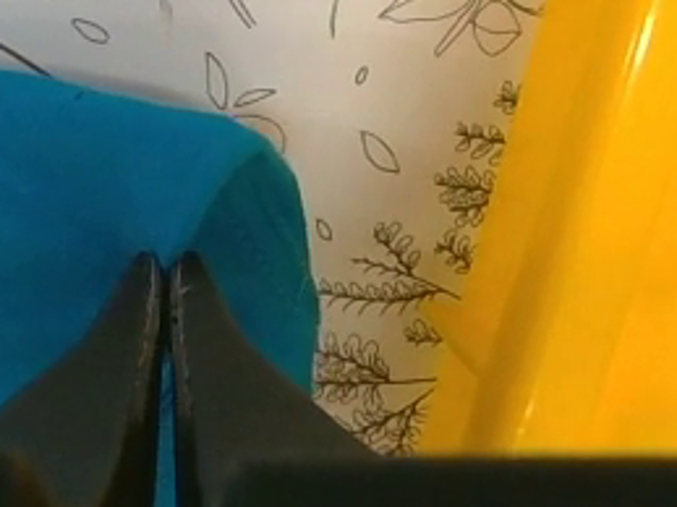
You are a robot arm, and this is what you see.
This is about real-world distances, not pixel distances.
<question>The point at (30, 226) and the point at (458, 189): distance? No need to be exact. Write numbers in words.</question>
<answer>Eighty millimetres.</answer>
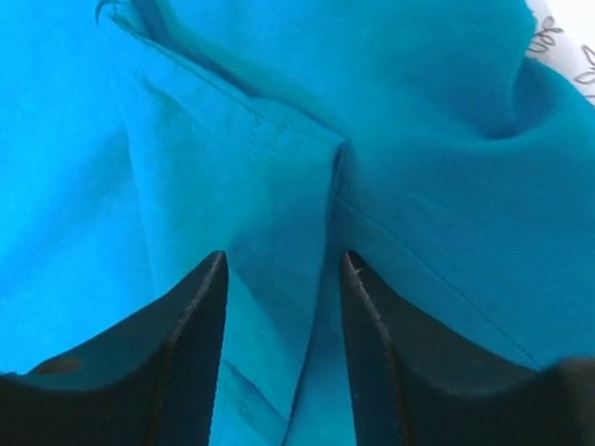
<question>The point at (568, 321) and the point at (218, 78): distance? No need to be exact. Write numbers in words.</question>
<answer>One hundred one millimetres.</answer>
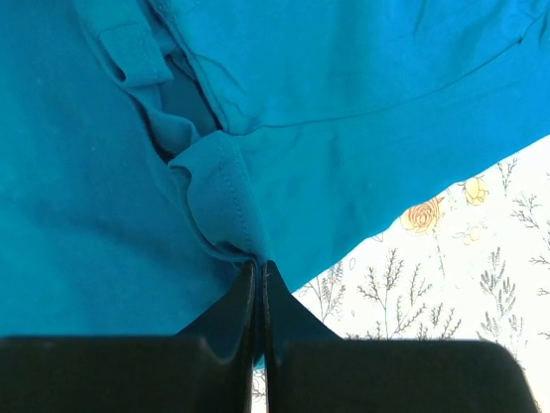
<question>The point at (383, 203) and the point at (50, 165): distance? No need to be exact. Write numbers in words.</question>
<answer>One hundred sixty-one millimetres.</answer>
